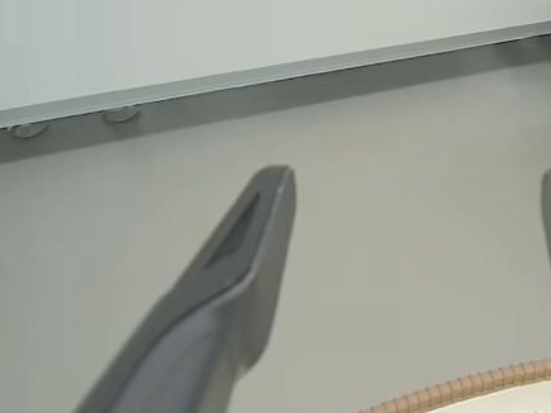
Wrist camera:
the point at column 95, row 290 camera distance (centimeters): 58.2
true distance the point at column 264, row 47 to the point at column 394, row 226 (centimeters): 22.5
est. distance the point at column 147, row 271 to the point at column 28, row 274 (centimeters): 10.2
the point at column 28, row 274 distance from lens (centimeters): 59.8
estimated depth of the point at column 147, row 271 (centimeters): 59.2
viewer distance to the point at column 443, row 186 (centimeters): 63.7
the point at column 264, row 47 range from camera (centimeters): 63.7
